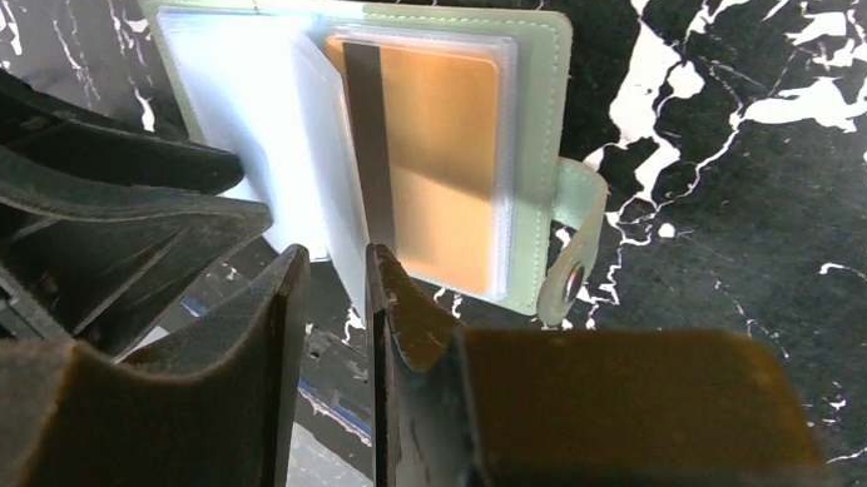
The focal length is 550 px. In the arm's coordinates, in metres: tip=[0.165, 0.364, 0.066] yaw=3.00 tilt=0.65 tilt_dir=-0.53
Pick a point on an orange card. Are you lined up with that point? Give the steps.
Orange card: pixel (444, 163)
Spot straight below the gripper: (415, 176)
Offset right in the image ≈ 0.010 m
Offset up in the image ≈ 0.008 m
Image right, in the arm's axes = (cos(yaw), sin(yaw)) = (cos(3.00), sin(3.00)) = (-0.990, 0.141)
Image up, in the arm's axes = (-sin(yaw), cos(yaw)) = (-0.141, -0.990)
Move = offset right · image right + offset up · image up = 0.010 · (-0.990, 0.141) + 0.008 · (-0.141, -0.990) = (-0.011, -0.007) m
Goal = tip + move = (0.165, 0.364) + (-0.011, -0.007) = (0.154, 0.357) m
Distance to move = √((-0.011)² + (-0.007)²) = 0.013 m
Lined up (within 0.02 m)? 0.013 < 0.02, so yes
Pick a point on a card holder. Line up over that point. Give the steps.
Card holder: pixel (538, 36)
Spot straight below the gripper: (415, 176)
Offset right in the image ≈ 0.030 m
Offset up in the image ≈ 0.053 m
Image right, in the arm's axes = (cos(yaw), sin(yaw)) = (cos(3.00), sin(3.00)) = (-0.990, 0.141)
Image up, in the arm's axes = (-sin(yaw), cos(yaw)) = (-0.141, -0.990)
Move = offset right · image right + offset up · image up = 0.030 · (-0.990, 0.141) + 0.053 · (-0.141, -0.990) = (-0.037, -0.048) m
Goal = tip + move = (0.165, 0.364) + (-0.037, -0.048) = (0.128, 0.316) m
Distance to move = √((-0.037)² + (-0.048)²) = 0.061 m
Lined up to begin with (within 0.02 m)? 0.061 ≥ 0.02, so no
